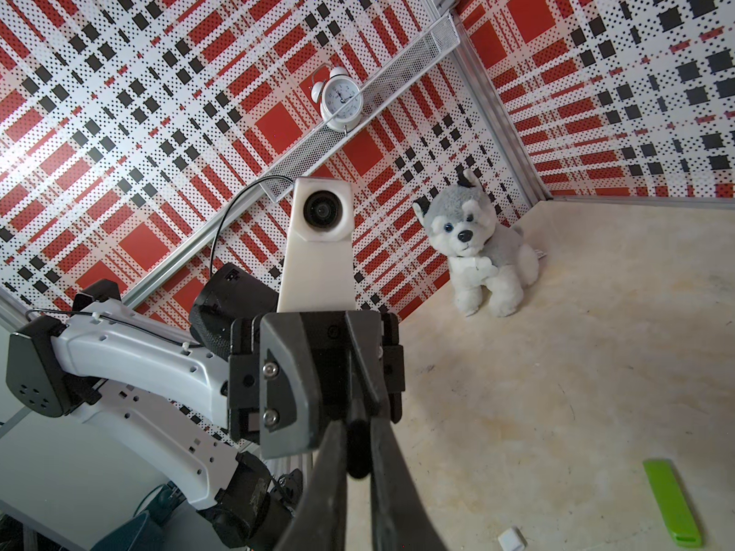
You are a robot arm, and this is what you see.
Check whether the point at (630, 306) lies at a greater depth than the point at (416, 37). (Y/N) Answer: N
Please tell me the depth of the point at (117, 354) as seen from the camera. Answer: approximately 28.2 centimetres
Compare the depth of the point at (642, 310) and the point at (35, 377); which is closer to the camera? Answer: the point at (35, 377)
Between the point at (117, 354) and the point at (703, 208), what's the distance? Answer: approximately 74.9 centimetres
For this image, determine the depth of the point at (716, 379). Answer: approximately 30.5 centimetres
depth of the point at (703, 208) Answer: approximately 45.4 centimetres
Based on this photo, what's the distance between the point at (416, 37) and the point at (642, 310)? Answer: approximately 58.7 centimetres
